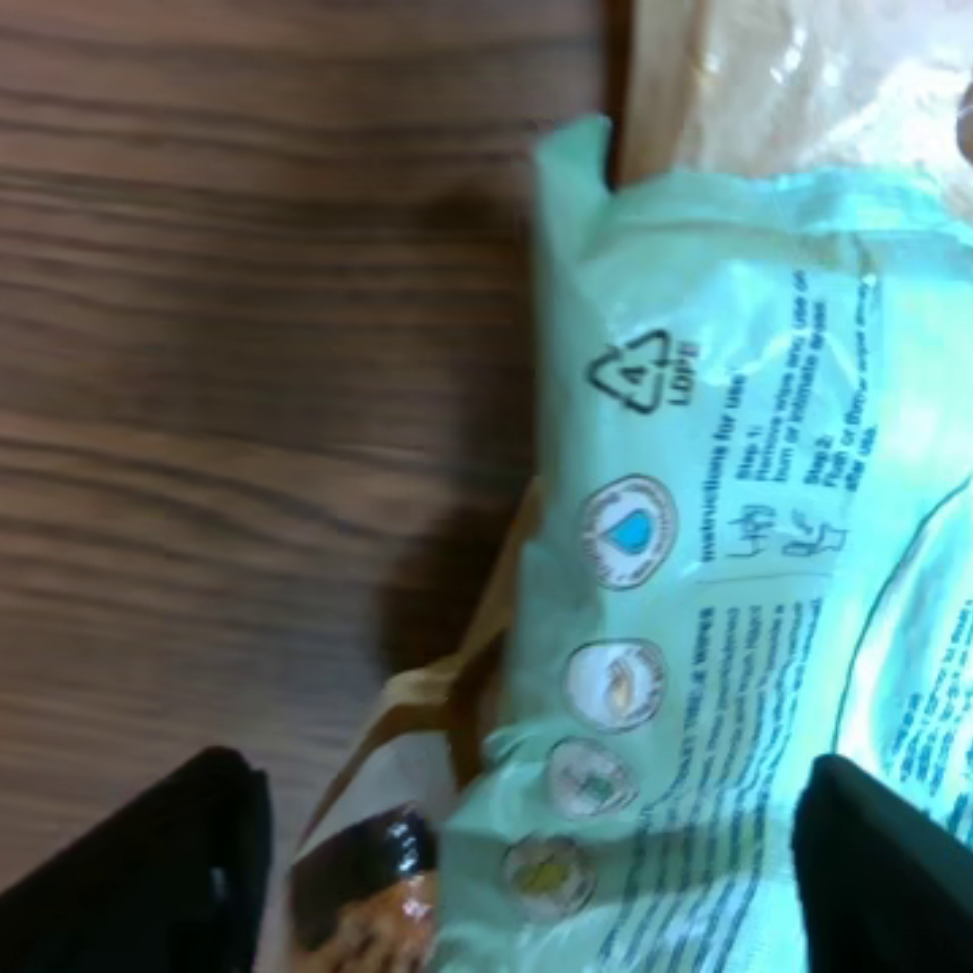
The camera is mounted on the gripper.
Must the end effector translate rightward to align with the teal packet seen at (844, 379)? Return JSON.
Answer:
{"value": true}
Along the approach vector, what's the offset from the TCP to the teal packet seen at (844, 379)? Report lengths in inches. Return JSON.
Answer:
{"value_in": 0.7}
